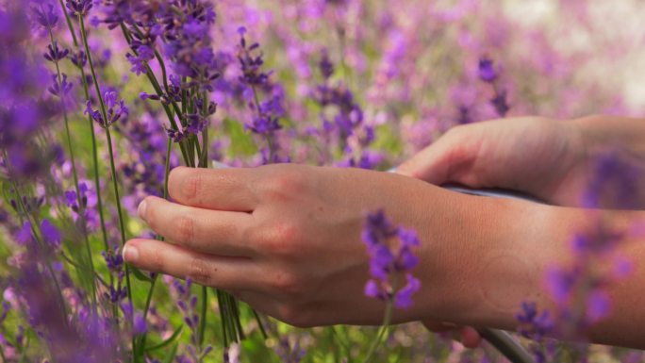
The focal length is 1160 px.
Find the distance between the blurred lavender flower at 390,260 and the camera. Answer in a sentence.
As far as I can tell, the blurred lavender flower at 390,260 is 49.7 cm from the camera.
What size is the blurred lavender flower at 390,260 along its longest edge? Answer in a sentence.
The longest side of the blurred lavender flower at 390,260 is approximately 4.3 cm.
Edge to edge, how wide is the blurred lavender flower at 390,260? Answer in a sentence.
The span of the blurred lavender flower at 390,260 from edge to edge is 2.0 cm.
